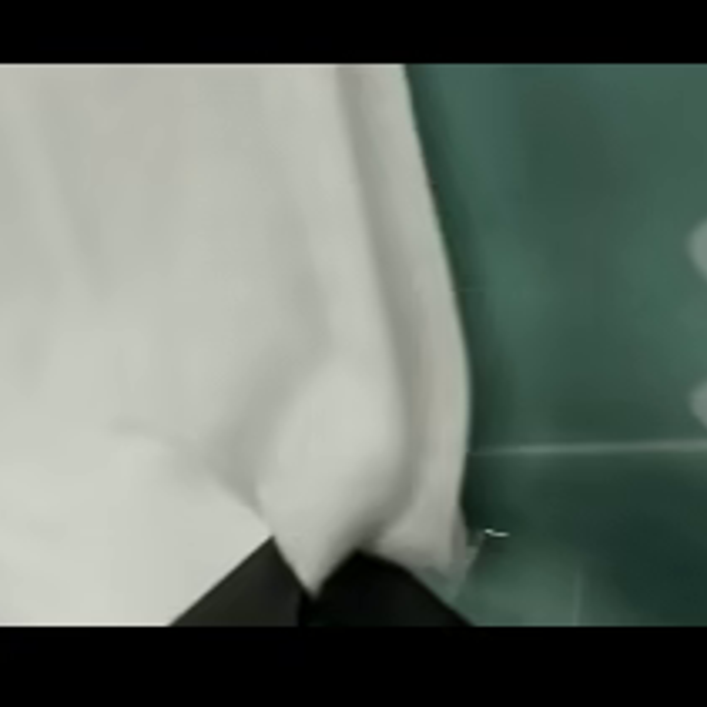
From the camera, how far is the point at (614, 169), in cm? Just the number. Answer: 10.7
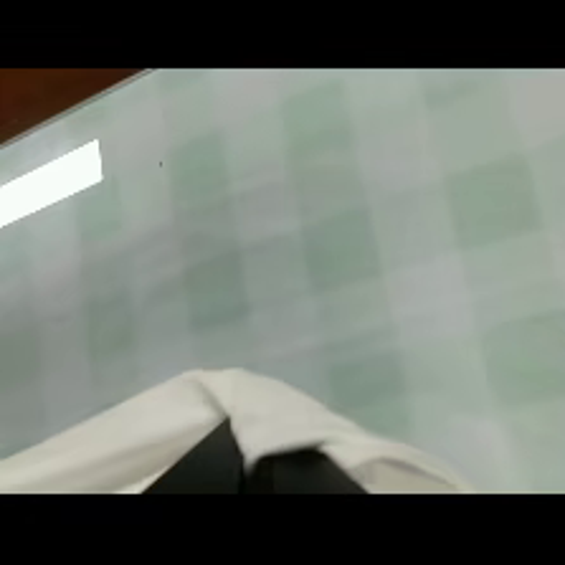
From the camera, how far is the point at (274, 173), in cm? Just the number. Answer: 34.3
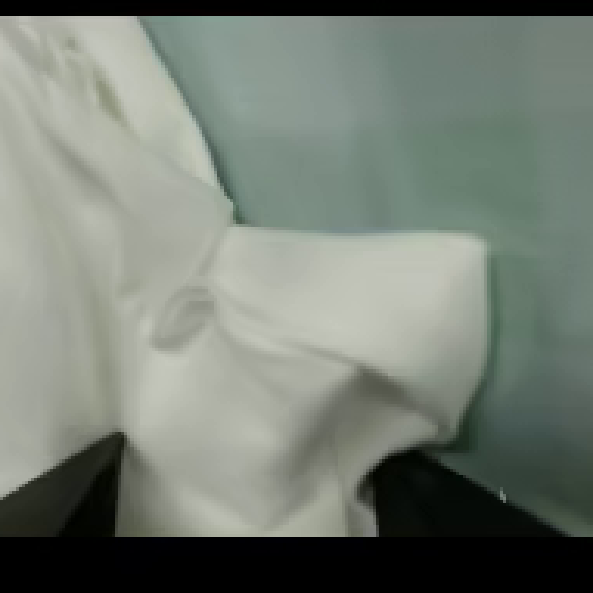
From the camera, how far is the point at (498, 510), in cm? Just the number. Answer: 12.9
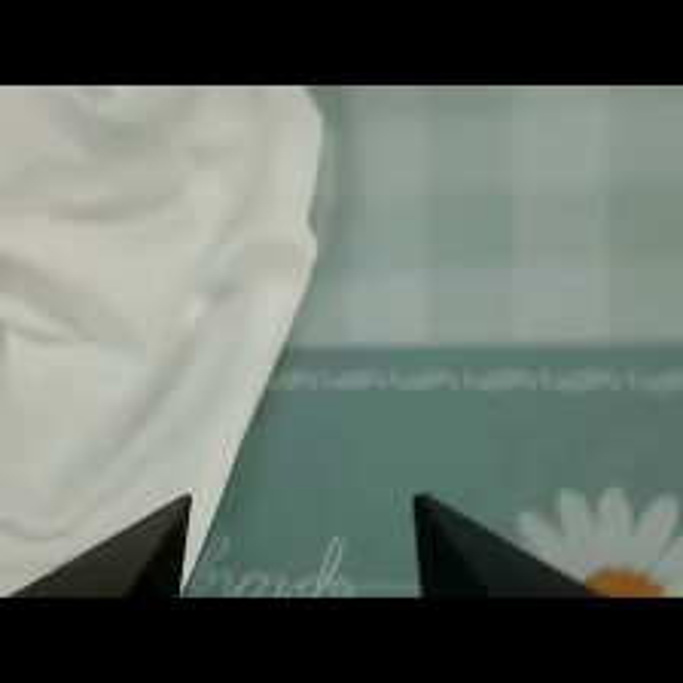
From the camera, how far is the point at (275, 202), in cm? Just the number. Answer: 35.8
